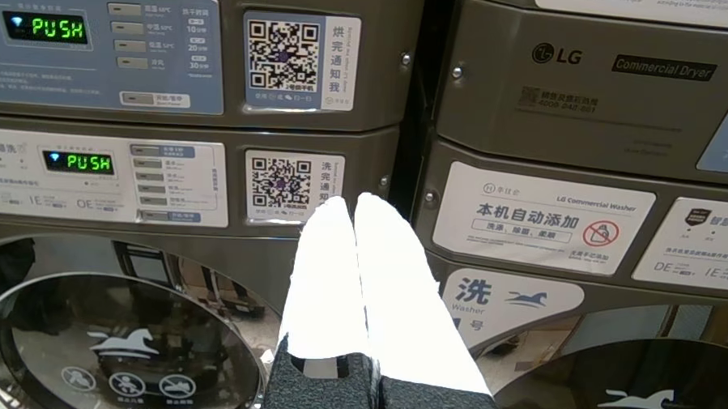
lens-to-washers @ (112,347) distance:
28 inches.
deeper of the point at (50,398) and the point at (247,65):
The point at (50,398).
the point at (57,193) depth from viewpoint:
21 inches.
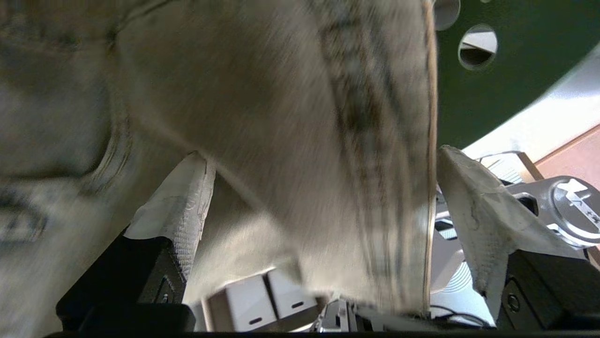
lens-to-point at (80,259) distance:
6 inches.
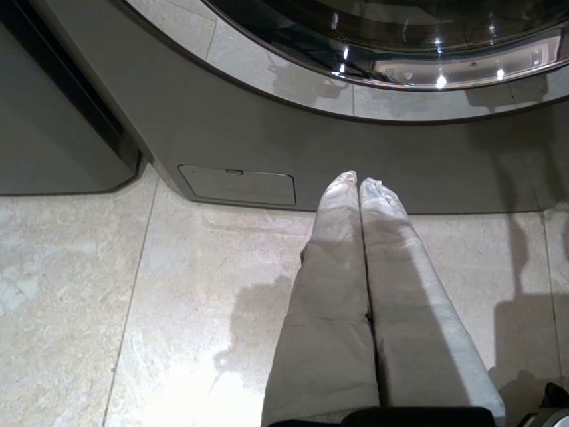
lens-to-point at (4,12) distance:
18 inches.
